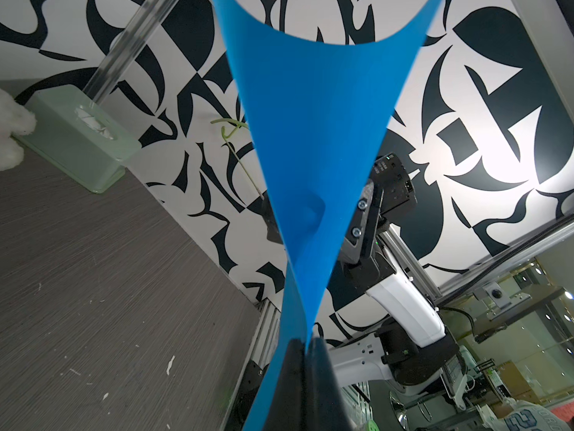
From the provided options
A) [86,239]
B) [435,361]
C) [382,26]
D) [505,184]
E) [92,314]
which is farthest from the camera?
[505,184]

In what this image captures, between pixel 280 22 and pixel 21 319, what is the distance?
0.718m

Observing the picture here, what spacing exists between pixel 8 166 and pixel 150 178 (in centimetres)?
39.1

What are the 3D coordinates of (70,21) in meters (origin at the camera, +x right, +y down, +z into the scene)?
(-0.439, -0.368, 0.538)

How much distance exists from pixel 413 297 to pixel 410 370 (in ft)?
0.421

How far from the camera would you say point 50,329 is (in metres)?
0.421

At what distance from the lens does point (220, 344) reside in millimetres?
643

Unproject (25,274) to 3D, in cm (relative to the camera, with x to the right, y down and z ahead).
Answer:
(-41.2, 8.6, 43.4)

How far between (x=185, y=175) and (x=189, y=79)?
246mm

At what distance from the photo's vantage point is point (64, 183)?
1.858 feet

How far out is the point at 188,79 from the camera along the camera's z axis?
0.690 meters

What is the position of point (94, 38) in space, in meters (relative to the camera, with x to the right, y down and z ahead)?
(-0.441, -0.382, 0.608)

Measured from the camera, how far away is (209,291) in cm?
71.4

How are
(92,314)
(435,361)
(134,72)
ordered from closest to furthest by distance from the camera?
(435,361)
(92,314)
(134,72)

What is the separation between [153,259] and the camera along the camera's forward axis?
2.067 feet

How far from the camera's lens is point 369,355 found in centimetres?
45.3

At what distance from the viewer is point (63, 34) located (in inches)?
21.64

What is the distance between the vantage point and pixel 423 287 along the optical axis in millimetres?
742

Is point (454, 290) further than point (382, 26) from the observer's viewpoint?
Yes

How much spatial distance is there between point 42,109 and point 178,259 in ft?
1.291

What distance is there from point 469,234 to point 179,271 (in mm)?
778

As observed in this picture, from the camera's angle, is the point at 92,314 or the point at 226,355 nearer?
the point at 92,314

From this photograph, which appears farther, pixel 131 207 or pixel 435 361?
pixel 131 207
